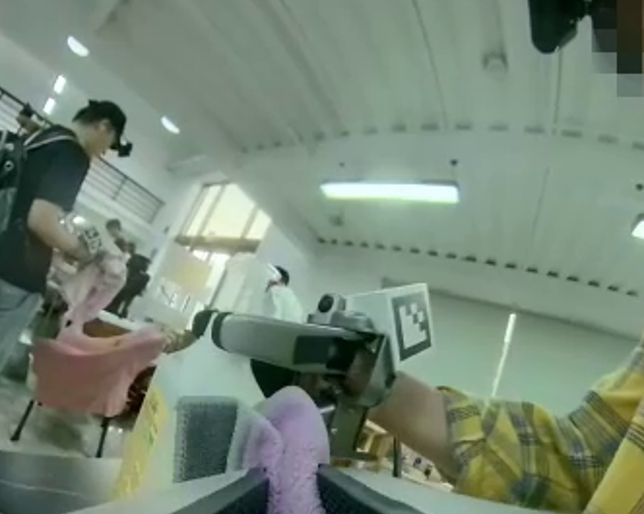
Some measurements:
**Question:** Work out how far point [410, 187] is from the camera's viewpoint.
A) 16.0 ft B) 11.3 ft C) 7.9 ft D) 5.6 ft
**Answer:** C

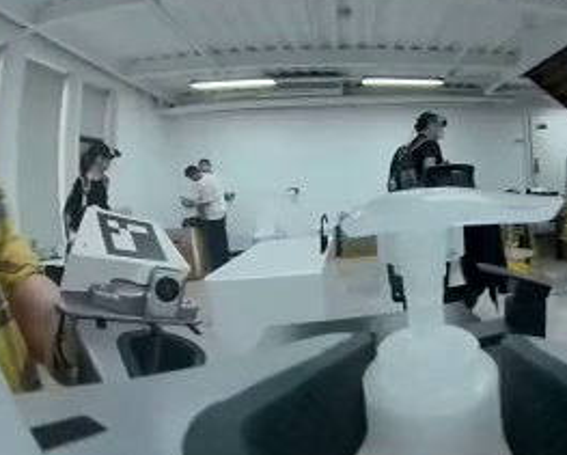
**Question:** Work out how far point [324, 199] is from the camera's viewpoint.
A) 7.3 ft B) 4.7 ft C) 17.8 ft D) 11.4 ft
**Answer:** C

